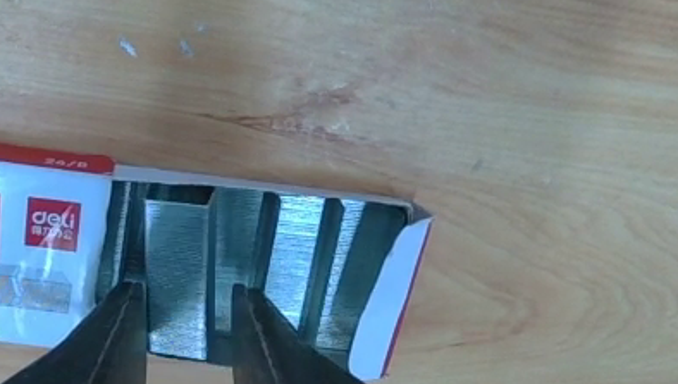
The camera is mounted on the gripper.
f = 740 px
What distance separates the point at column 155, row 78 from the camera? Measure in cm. Somewhere near 14cm.
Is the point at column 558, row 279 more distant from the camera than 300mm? no
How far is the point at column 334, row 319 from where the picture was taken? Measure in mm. 157mm or so.
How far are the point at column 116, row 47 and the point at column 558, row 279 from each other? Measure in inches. About 4in.
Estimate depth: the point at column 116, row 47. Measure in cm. Maybe 13cm.
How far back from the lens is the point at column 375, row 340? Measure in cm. The depth is 16cm.
